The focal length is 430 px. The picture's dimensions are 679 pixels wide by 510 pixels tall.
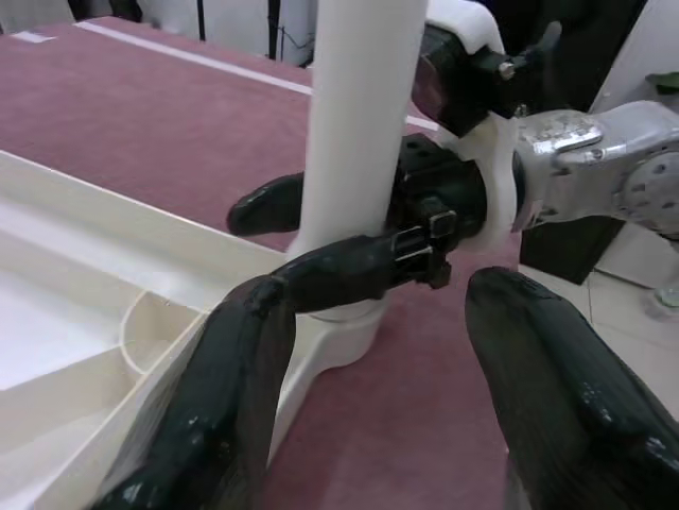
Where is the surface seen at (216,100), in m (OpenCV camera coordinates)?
(-0.128, -0.156, 0.438)

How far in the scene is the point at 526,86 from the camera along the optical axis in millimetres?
159

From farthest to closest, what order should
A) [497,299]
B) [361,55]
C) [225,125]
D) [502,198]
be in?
[225,125] > [502,198] > [361,55] > [497,299]

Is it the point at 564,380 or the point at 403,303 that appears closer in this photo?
the point at 564,380

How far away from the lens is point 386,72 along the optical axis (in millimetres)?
143

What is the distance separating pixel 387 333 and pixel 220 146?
22.7 centimetres

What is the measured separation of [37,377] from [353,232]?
0.137 m

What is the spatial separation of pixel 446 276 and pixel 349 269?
5.2 centimetres

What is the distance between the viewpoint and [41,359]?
0.196m

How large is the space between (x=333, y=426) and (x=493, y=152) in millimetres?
144

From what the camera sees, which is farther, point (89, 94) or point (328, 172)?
point (89, 94)

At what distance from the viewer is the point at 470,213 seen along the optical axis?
19.5 cm

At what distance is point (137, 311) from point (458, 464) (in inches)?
6.39

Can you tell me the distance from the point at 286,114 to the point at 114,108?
0.525ft

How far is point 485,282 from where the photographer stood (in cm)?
9.3

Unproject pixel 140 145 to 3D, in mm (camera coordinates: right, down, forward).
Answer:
(-168, -90, 357)

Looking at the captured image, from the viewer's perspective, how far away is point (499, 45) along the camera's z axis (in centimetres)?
16.4

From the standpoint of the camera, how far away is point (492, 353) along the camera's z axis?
0.086 metres

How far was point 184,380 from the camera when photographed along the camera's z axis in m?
0.061

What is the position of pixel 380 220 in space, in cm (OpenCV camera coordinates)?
(1.6, -1.4, 18.4)

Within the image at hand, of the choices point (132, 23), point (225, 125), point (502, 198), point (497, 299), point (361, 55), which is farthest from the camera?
point (132, 23)

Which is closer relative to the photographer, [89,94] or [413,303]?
[413,303]

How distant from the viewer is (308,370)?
0.651 feet
